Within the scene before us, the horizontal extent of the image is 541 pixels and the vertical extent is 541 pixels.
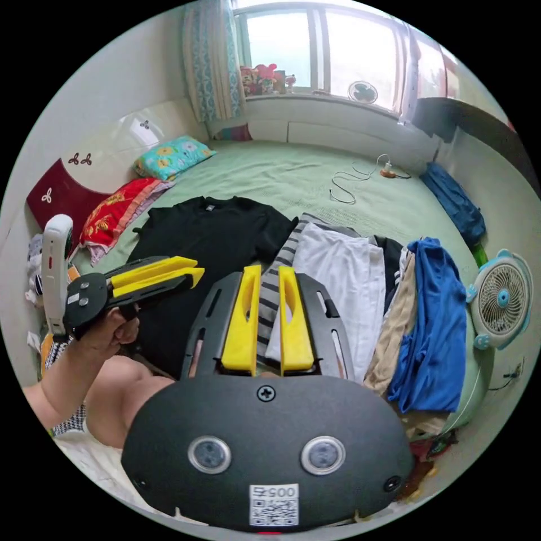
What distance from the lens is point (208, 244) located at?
409 millimetres

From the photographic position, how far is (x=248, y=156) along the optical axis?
0.809m

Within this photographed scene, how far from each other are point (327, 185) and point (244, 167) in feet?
1.422

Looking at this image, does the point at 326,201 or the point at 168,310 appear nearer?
the point at 168,310

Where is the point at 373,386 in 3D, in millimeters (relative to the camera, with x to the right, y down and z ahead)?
(135, 149, 149)

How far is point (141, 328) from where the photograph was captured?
0.297 meters

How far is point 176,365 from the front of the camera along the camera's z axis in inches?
10.31

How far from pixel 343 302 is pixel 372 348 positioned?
0.297 ft

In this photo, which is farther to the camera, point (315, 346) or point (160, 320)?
point (160, 320)

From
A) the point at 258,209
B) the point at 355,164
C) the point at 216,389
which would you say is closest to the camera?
the point at 216,389

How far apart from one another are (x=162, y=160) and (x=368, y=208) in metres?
1.089

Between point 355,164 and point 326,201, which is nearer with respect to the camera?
point 326,201

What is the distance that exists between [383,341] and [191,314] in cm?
36.8

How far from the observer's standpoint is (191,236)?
42.9 centimetres

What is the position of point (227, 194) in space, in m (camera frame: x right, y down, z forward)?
(-0.169, -0.306, 0.548)

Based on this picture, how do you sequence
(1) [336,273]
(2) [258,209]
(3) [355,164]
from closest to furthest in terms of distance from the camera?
(1) [336,273], (2) [258,209], (3) [355,164]

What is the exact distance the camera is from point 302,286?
95 millimetres

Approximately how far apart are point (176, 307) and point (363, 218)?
59.5cm

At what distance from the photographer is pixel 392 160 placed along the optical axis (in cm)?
80.3

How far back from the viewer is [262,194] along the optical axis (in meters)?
0.536

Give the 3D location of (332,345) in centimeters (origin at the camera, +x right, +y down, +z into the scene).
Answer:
(2.8, 3.3, 6.4)

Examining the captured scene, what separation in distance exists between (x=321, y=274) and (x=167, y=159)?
3.461ft

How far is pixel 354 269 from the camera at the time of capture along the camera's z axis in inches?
10.80
